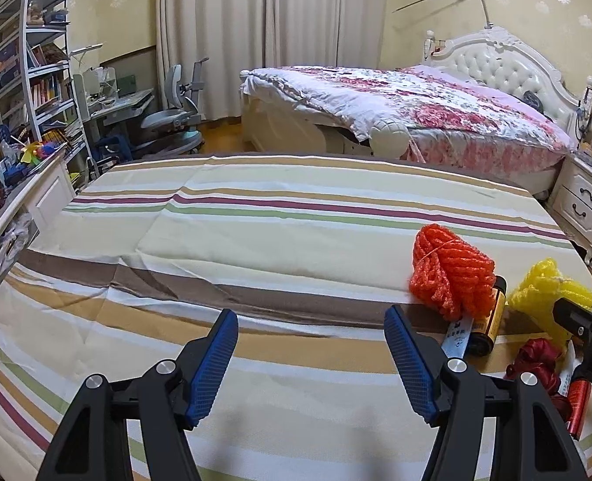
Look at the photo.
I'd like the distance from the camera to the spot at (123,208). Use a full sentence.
From the lens, the spot at (123,208) is about 11.8 in away.
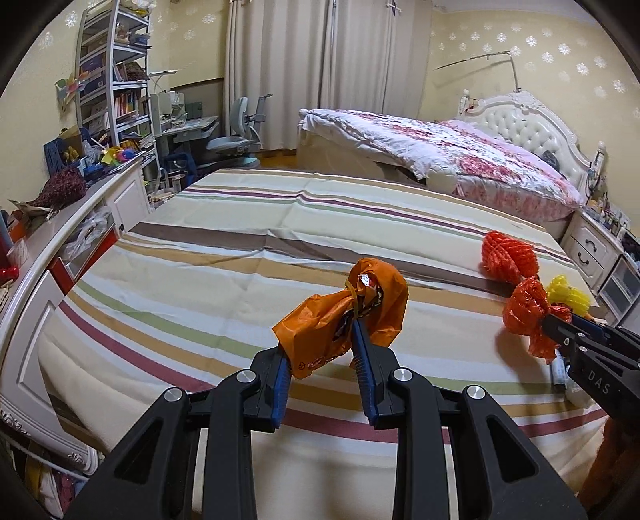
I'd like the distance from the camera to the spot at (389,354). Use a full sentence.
From the lens, the spot at (389,354) is about 3.5 in away.
